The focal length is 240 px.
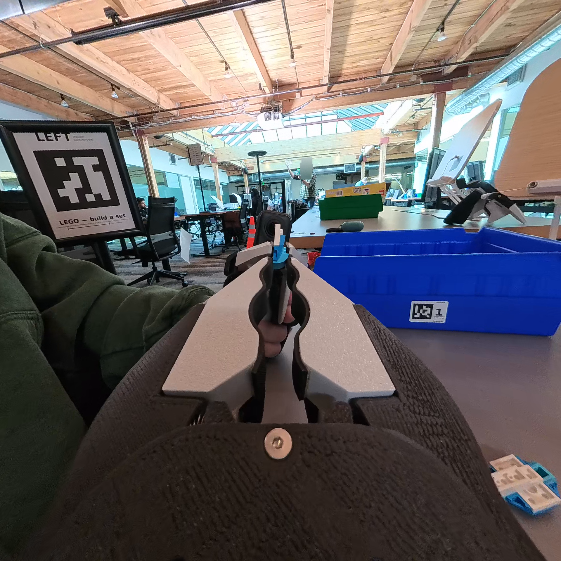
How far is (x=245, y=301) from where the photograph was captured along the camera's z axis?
3.82 inches

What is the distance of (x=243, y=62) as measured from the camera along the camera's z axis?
174.35 inches

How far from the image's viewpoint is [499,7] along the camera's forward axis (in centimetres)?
340.2

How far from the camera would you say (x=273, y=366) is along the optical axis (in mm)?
259

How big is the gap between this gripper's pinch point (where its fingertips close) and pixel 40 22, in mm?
5331

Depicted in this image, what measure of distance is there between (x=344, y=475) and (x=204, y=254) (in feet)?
15.971

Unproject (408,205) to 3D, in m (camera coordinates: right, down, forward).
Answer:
(2.484, -1.456, 4.573)

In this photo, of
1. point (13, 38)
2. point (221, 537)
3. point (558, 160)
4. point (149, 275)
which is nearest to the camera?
point (221, 537)

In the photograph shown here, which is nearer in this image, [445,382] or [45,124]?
[445,382]

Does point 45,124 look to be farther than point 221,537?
Yes

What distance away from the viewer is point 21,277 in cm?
26.4

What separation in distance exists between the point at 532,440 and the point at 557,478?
0.082ft

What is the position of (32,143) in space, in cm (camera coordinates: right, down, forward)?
(-62.4, -34.6, 59.3)

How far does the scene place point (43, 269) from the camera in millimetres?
282

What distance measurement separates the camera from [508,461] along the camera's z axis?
0.145 m

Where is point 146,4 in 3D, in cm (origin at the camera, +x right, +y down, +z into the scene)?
(-173.2, -356.4, 304.3)

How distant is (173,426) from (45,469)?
234 mm

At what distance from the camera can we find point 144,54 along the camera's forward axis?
4.035 meters

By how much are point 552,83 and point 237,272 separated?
65.6 cm

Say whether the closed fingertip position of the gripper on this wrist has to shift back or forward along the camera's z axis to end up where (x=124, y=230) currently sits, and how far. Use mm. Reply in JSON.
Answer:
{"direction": "forward", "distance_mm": 565}

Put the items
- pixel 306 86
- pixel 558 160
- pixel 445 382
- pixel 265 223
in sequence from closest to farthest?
pixel 445 382
pixel 265 223
pixel 558 160
pixel 306 86

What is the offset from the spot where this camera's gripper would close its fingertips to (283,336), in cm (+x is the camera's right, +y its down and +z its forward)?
(0.4, 7.1, 9.1)

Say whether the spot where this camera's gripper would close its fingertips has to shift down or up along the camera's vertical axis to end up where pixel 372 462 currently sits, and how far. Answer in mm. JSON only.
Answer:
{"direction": "down", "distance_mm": 50}

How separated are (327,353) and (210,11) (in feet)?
13.463

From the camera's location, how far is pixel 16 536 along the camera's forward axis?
0.162m

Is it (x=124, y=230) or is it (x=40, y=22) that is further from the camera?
(x=40, y=22)

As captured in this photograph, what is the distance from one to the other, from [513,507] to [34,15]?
5495mm
